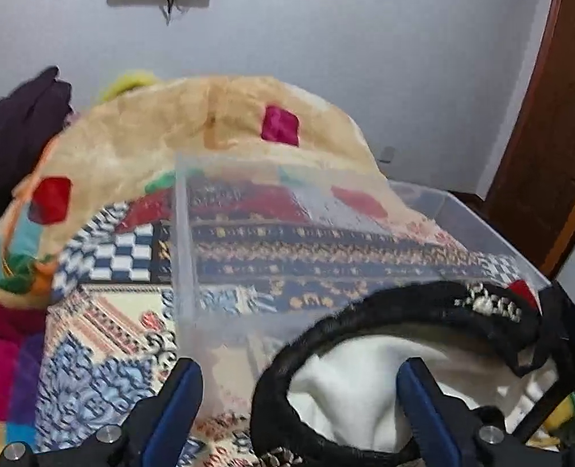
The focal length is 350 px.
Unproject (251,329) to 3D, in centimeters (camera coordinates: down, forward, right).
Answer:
(3.3, 11.9, -1.3)

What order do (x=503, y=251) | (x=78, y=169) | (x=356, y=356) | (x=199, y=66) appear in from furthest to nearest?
(x=199, y=66) → (x=78, y=169) → (x=503, y=251) → (x=356, y=356)

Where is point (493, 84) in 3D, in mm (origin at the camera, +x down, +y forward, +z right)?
(-958, 1763, 1238)

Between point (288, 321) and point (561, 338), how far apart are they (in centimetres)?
10.9

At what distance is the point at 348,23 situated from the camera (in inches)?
54.68

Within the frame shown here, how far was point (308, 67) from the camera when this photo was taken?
4.833ft

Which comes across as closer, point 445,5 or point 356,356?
point 356,356

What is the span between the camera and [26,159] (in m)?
0.54

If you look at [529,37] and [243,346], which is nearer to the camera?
[243,346]

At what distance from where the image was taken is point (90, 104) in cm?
125.8

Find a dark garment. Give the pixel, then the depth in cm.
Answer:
[15, 144], 53.0 cm

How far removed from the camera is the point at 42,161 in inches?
21.10

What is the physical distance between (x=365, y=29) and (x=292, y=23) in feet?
1.15

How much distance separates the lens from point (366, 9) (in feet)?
4.47

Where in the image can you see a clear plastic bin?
(301, 259)

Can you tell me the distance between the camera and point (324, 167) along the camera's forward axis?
0.68 m

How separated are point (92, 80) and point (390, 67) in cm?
136.2

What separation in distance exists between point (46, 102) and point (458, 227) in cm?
83.1

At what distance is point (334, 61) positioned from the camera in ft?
4.88
